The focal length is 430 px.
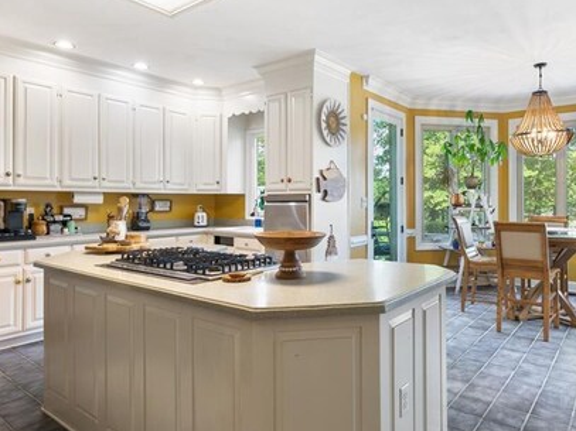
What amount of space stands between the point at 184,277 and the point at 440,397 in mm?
1281

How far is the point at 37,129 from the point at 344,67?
2882 mm

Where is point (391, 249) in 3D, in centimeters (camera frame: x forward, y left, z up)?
(529, -132, -43)

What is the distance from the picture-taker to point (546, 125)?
382 cm

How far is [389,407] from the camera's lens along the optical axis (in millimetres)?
1519

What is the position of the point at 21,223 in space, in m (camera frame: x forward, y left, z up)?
(4.01, 2.32, -0.07)

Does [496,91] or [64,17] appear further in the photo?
[496,91]

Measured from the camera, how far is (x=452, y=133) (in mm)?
5727

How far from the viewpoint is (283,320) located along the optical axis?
1452mm

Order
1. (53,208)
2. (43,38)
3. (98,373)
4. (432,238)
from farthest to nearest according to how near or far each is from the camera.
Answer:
(432,238) > (53,208) > (43,38) > (98,373)

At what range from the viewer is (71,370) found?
242 cm

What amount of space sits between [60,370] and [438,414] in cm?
202

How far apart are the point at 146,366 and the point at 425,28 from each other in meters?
3.03

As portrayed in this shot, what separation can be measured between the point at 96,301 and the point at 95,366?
0.33m

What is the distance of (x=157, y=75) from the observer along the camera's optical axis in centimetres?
477

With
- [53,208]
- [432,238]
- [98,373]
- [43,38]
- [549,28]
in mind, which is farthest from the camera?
[432,238]

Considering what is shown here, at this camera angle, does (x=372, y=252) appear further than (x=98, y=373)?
Yes

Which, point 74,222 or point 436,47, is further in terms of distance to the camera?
point 74,222

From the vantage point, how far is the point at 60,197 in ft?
14.8

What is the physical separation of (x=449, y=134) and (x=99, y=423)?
5209 mm

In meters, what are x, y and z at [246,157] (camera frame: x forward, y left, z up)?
(5.66, 0.52, 0.77)

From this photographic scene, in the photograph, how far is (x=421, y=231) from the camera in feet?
18.4

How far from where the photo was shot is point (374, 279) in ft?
5.95
